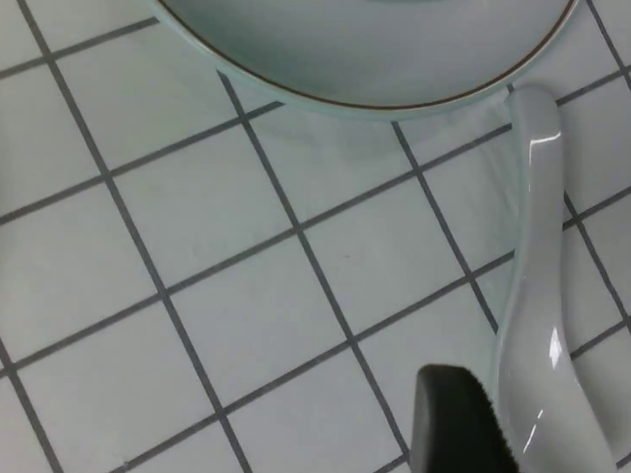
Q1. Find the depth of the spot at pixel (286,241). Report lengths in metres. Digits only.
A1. 0.249

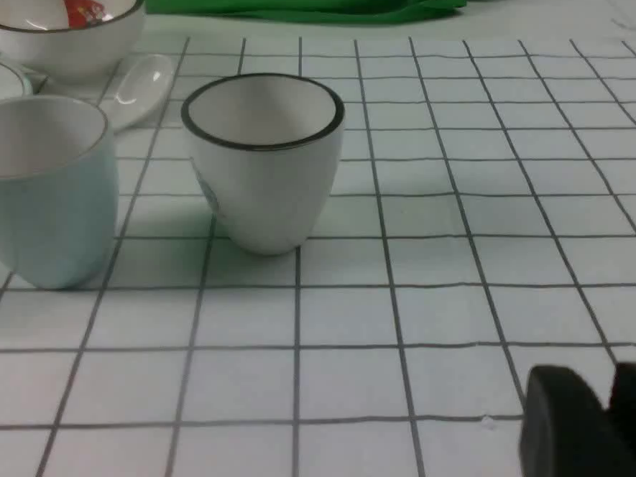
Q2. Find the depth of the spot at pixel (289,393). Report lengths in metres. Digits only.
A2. 0.279

